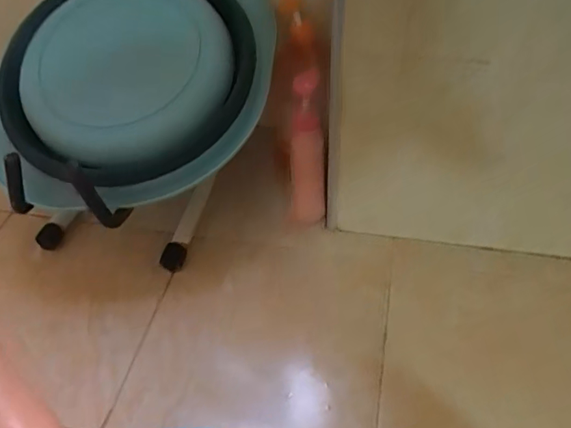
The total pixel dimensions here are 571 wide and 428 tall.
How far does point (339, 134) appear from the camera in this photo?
68.4 centimetres

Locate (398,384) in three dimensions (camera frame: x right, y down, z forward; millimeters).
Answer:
(131, 198, 599)

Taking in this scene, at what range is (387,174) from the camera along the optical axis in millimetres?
699

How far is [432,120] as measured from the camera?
0.617 m

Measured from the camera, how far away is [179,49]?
2.592ft

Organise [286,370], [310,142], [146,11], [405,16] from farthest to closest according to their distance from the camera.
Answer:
[146,11] → [310,142] → [286,370] → [405,16]

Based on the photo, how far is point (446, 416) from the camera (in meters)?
0.570

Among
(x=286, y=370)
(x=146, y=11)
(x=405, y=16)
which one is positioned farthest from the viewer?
(x=146, y=11)

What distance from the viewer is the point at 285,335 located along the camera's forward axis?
0.646 metres

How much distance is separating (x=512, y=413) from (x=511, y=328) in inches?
4.16

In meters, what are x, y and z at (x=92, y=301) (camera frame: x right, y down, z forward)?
(-0.271, 0.122, 0.720)

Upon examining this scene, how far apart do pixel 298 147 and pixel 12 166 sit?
1.168 ft

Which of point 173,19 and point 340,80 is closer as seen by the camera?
point 340,80

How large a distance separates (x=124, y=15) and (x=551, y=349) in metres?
0.766

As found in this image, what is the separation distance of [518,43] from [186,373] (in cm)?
51.2

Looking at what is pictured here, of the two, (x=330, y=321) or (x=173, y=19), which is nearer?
(x=330, y=321)

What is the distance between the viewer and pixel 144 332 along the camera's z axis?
657mm

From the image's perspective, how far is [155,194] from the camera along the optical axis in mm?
623

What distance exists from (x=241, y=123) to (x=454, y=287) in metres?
0.345

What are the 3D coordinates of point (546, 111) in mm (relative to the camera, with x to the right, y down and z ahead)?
(285, -112, 563)

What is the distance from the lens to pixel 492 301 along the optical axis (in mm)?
653

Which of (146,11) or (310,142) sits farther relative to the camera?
(146,11)

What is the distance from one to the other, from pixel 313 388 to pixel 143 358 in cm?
21.0
